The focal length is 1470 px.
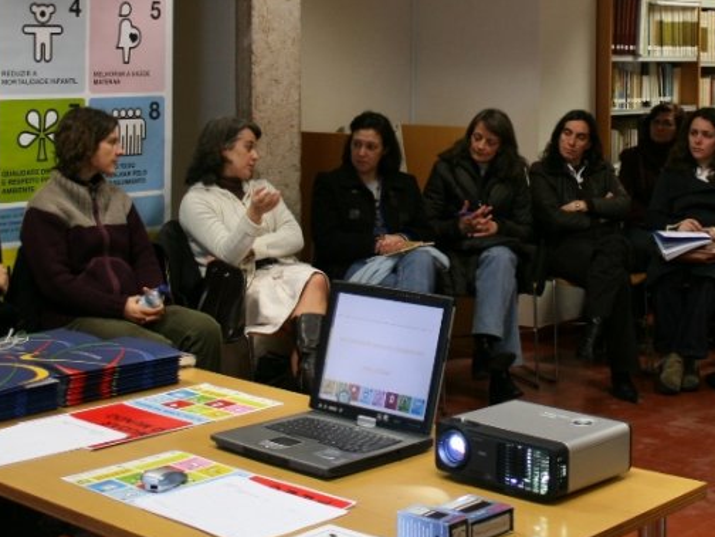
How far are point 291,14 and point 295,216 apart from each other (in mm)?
899

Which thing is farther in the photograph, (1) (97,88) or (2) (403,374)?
(1) (97,88)

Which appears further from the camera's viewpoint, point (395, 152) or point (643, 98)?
point (643, 98)

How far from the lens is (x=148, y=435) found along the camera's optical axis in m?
3.32

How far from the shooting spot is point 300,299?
610 centimetres

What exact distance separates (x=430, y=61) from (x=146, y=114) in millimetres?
2433

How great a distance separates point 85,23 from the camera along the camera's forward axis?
5.85 m

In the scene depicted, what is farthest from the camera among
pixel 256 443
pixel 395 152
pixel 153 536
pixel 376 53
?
pixel 376 53

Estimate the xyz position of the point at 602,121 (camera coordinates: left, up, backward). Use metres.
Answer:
(-1.38, 0.83, -8.23)

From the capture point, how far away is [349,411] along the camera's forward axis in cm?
331

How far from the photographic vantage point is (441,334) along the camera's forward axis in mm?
3063

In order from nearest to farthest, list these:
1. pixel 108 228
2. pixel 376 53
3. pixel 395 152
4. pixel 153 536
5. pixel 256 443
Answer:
pixel 153 536 → pixel 256 443 → pixel 108 228 → pixel 395 152 → pixel 376 53

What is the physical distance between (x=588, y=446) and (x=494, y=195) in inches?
167

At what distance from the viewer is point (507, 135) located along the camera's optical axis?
6976 mm

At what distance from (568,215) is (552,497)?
436 centimetres

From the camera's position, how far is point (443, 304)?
10.1 feet

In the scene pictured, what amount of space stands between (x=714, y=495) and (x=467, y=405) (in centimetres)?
158

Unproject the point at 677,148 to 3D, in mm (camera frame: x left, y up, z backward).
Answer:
(-1563, 587, -7079)

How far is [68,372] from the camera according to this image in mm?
3618

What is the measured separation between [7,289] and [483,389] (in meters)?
2.51

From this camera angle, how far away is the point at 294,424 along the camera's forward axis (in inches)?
129

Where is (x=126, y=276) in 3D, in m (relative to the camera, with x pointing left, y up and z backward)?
(0.83, -0.03, -5.42)

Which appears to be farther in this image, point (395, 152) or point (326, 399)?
point (395, 152)
